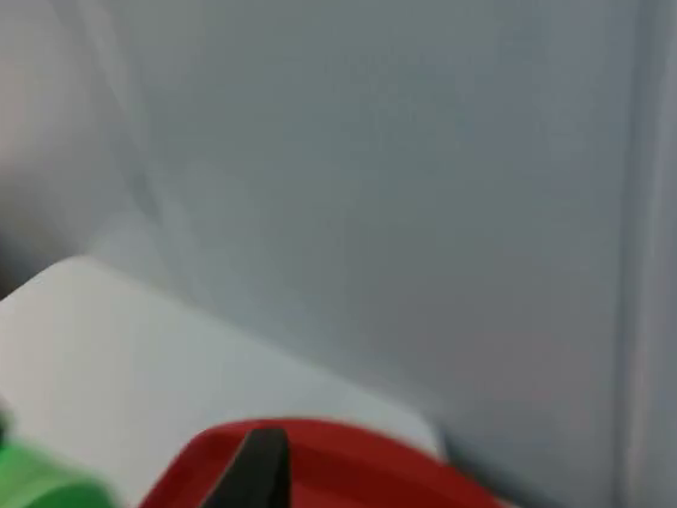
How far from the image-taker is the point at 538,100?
0.294 metres

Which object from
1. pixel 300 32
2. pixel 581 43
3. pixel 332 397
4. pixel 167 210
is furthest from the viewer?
pixel 167 210

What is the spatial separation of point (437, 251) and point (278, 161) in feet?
0.374

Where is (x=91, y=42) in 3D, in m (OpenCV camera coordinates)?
(-0.166, -0.142, 0.495)

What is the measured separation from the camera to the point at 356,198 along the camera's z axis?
41.3 cm

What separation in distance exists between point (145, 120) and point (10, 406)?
28.8cm

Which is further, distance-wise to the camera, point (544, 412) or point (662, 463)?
point (544, 412)

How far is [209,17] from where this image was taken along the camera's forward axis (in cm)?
39.6

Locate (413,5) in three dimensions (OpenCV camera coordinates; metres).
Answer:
(0.031, -0.102, 0.305)

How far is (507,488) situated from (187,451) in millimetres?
224

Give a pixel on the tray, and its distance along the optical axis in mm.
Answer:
(345,473), 467 mm

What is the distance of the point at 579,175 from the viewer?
30.5cm

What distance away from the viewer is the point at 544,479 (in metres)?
0.476

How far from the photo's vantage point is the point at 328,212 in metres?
0.441

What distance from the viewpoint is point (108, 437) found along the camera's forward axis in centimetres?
56.2

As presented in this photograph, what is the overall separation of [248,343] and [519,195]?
0.334 m

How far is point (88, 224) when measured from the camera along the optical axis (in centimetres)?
72.7

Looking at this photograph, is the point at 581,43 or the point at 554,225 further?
the point at 554,225
